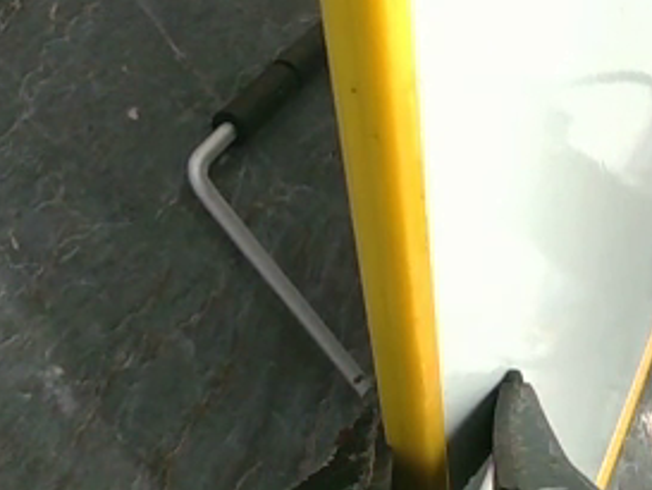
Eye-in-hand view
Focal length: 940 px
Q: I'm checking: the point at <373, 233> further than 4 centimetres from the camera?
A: yes
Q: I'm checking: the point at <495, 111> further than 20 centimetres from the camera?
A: no
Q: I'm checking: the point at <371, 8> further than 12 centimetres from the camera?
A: no
